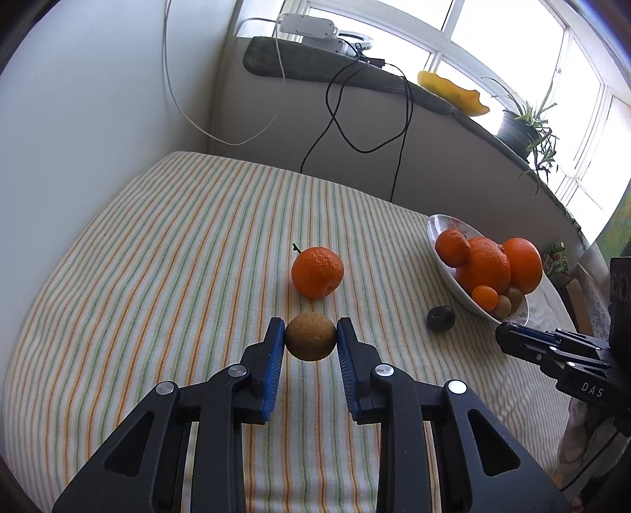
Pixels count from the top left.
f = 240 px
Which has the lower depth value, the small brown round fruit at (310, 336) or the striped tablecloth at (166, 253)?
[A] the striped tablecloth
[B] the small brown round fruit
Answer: [B] the small brown round fruit
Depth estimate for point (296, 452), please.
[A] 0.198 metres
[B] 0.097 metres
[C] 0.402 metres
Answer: [B] 0.097 metres
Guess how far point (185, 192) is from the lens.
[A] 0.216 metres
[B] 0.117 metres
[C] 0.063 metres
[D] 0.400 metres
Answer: [A] 0.216 metres
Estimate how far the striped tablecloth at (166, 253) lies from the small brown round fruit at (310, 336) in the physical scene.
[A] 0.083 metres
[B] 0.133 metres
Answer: [B] 0.133 metres
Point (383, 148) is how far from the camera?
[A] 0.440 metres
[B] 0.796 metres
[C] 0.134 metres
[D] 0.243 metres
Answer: [A] 0.440 metres
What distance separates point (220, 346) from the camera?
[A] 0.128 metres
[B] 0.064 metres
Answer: [A] 0.128 metres
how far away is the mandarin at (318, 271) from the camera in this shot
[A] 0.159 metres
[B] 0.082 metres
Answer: [A] 0.159 metres
